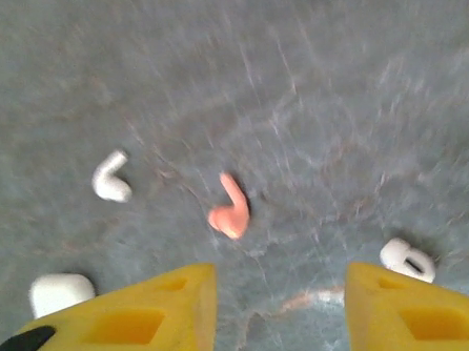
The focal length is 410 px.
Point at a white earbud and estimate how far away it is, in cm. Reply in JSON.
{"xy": [108, 187], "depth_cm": 25.4}
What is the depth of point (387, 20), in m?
0.168
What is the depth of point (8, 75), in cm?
33.1
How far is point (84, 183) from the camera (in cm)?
28.7
